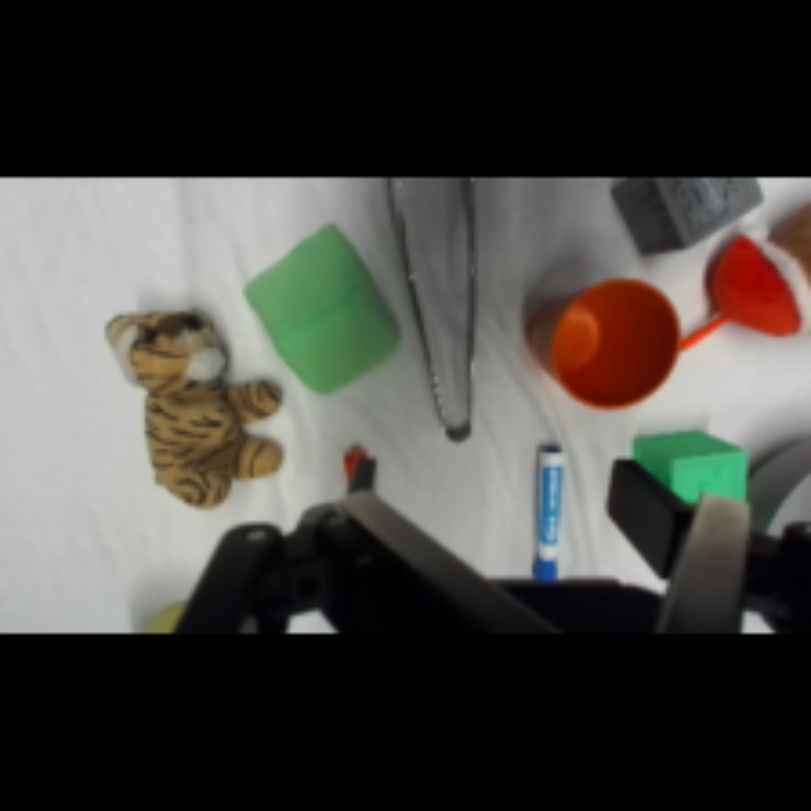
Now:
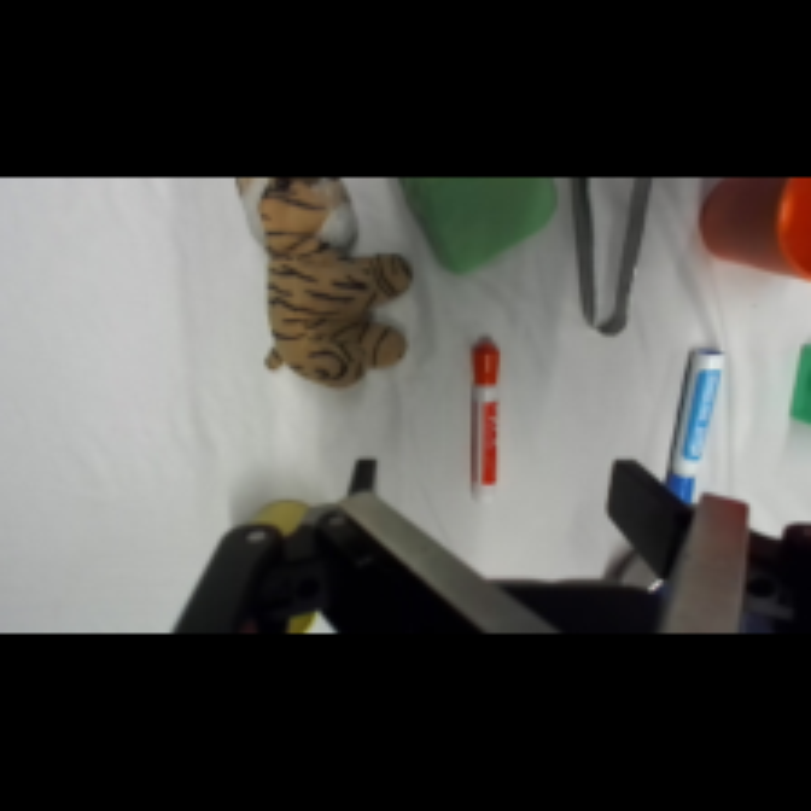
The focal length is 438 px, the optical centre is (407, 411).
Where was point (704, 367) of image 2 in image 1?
[547, 464]
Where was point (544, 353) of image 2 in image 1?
[410, 456]
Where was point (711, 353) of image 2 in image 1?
[552, 450]
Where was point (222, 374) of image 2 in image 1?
[116, 488]
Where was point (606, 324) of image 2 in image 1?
[459, 429]
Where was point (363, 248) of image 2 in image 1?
[237, 374]
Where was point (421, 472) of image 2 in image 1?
hidden
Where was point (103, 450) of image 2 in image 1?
[2, 564]
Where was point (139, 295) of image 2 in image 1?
[35, 422]
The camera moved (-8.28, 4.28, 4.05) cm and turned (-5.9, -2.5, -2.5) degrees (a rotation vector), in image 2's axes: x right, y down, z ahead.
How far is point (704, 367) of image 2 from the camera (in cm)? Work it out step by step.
Same point in image 1: (547, 464)
Lens distortion: small
Without the rotation = (547, 464) rotated by (5.9, 2.5, 2.5) degrees = (566, 426)
Shift in x = 566 - 704 = -138 px
Pixels from centre = 566 - 407 = 159 px
Depth = (focal length × move right - pixels from centre × move ahead) / shift = (438 × (-8.28) - 159 × 4.05) / (-138) = (-3626.64 - 643.95) / (-138) = -4270.59 / (-138) = 30.9 cm
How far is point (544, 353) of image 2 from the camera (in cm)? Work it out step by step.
Same point in image 1: (410, 456)
Lens distortion: small
Without the rotation = (410, 456) rotated by (5.9, 2.5, 2.5) degrees = (428, 411)
Shift in x = 428 - 544 = -116 px
Pixels from centre = 428 - 407 = 21 px
Depth = (focal length × move right - pixels from centre × move ahead) / shift = (438 × (-8.28) - 21 × 4.05) / (-116) = (-3626.64 - 85.05) / (-116) = -3711.69 / (-116) = 32.0 cm
